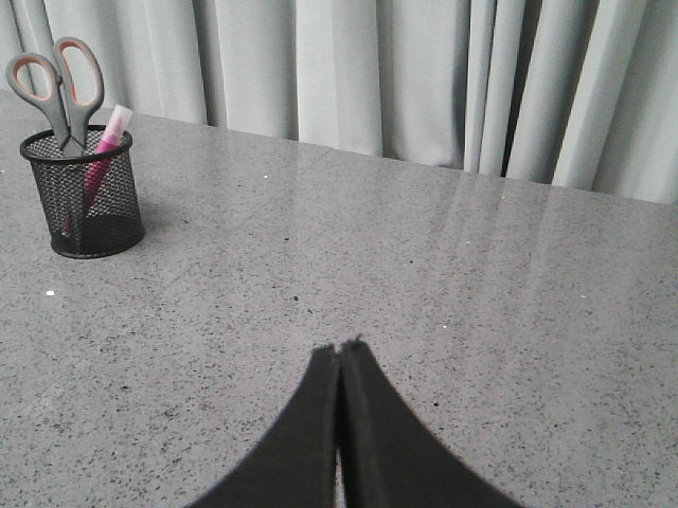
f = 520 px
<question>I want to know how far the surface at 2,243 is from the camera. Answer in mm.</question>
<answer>487 mm.</answer>
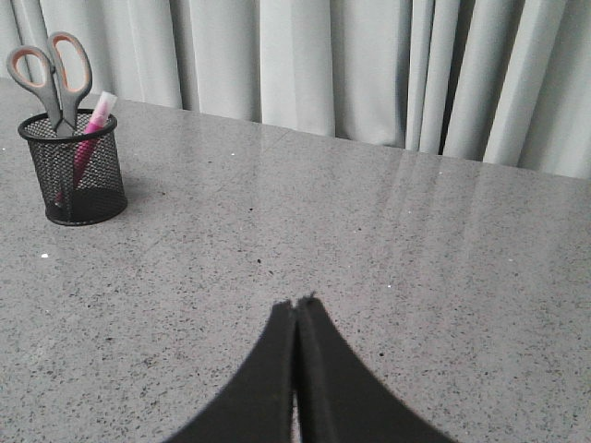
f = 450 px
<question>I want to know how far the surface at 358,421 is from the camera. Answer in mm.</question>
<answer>64 mm.</answer>
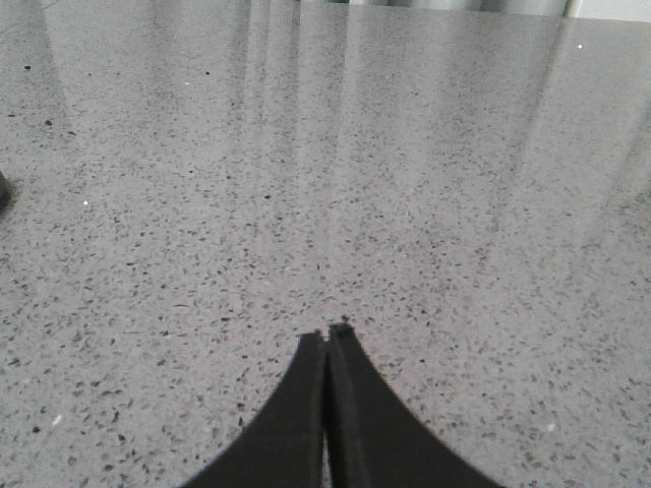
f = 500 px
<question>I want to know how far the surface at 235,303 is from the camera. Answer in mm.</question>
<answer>190 mm.</answer>
